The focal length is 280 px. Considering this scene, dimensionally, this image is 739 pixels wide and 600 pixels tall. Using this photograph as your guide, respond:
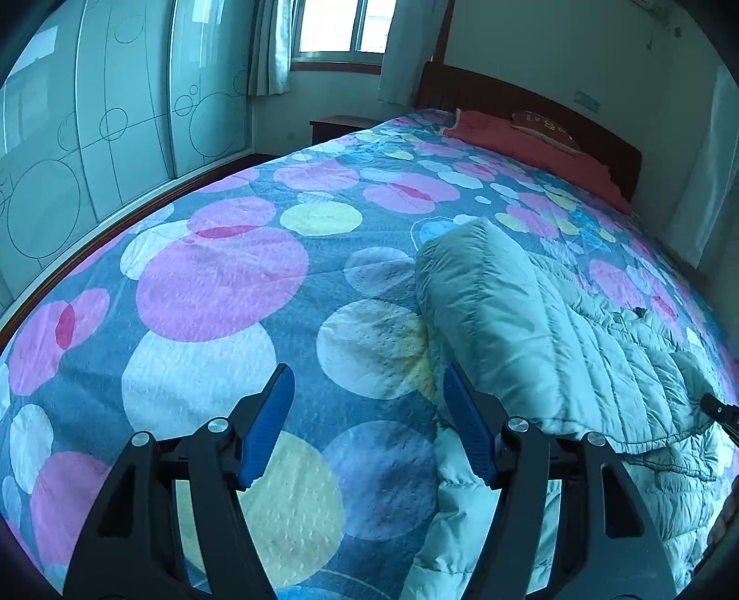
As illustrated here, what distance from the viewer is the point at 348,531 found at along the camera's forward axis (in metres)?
0.12

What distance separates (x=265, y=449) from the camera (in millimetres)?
78

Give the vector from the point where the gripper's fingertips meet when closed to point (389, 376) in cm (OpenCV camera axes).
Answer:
(1.3, 1.9, 6.0)

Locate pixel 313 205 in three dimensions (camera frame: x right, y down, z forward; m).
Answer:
(-0.075, -0.124, 0.360)

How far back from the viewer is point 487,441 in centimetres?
6.9

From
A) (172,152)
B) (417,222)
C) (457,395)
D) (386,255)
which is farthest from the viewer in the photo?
(172,152)

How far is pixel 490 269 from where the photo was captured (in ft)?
0.59

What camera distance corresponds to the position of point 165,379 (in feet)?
0.51

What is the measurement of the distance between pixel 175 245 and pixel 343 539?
12.07 inches

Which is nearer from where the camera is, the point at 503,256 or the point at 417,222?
the point at 503,256

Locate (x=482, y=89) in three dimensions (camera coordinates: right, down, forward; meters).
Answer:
(0.628, -1.169, 1.182)

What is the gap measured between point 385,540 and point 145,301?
260mm

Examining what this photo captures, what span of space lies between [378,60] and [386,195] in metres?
1.69

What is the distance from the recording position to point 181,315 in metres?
0.20

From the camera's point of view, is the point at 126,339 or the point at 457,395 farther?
the point at 126,339

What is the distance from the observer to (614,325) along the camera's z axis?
0.25 metres

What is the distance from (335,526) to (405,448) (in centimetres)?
6.5

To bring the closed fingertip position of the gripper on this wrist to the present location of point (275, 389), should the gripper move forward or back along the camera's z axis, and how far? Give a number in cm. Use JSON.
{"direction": "back", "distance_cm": 3.6}

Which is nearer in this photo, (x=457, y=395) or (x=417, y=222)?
(x=457, y=395)

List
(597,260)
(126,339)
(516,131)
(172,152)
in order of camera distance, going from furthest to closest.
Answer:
(172,152)
(516,131)
(597,260)
(126,339)

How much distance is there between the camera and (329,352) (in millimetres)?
197

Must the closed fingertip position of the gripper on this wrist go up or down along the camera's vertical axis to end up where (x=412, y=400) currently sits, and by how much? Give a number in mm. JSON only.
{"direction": "down", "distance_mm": 33}

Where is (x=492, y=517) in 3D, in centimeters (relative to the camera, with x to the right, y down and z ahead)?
(5.9, 10.5, 9.8)

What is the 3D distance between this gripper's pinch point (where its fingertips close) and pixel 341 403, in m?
0.06

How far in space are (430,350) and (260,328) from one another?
0.13m

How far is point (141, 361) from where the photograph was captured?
0.16m

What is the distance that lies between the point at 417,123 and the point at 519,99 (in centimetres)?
67.5
